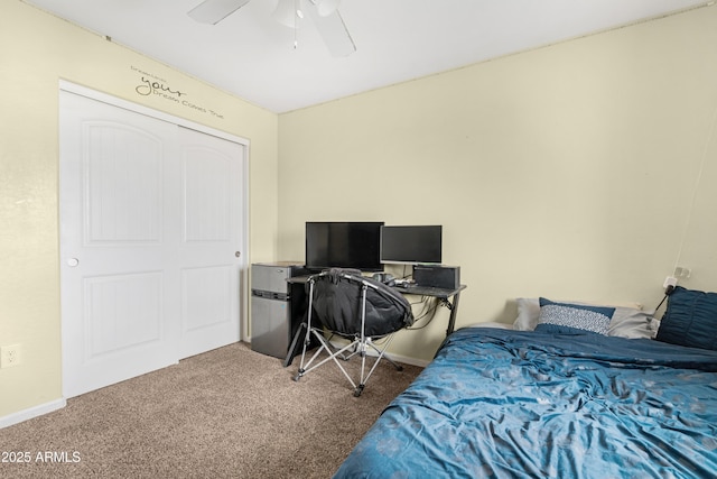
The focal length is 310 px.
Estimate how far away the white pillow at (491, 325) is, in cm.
238.7
